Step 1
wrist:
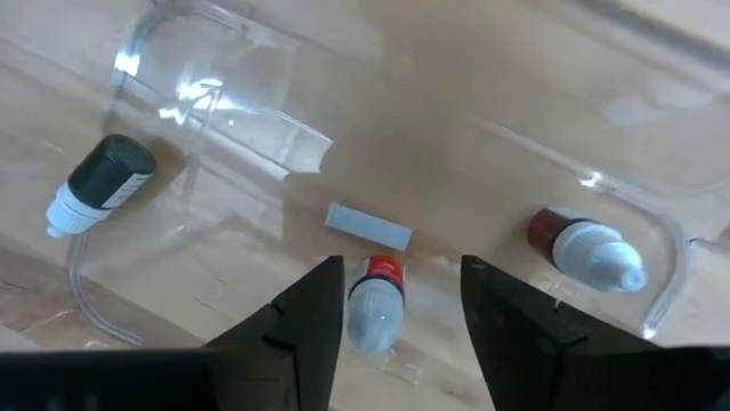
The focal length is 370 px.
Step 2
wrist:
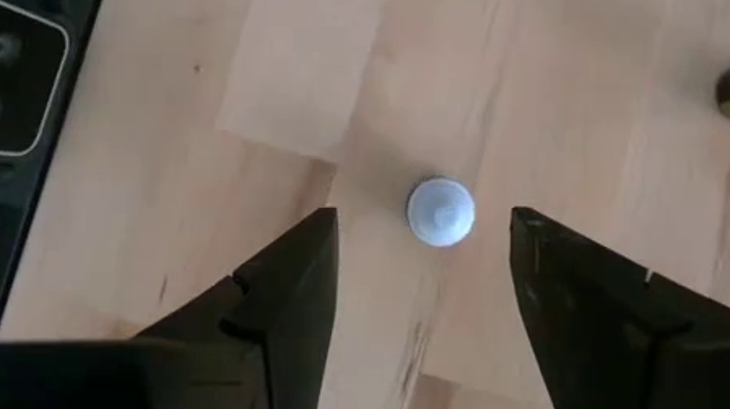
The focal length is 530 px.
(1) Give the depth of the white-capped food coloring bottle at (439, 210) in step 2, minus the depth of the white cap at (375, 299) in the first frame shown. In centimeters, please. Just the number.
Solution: 2.3
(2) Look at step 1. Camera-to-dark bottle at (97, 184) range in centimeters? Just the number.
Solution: 13.3
